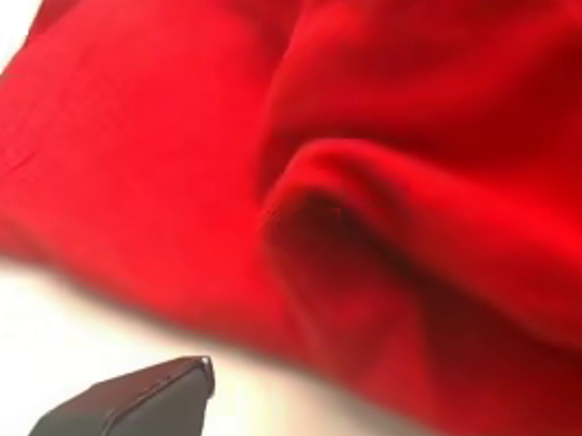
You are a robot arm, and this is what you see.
> Is point x=142, y=29 in excess of 0.43 m from the lens? Reply YES or NO.
NO
> Would you say point x=391, y=367 sits under 0.07 m away from the camera? Reply YES or NO.
NO
> How far from the camera would you say point x=146, y=391 is in m? A rough figure will do.
0.08 m
> What's the distance from my viewpoint to point x=335, y=18 in m? A rough figure will do.
0.12 m
> Which of point x=3, y=311 and point x=507, y=1 is at the front, depth-wise?
Point x=507, y=1
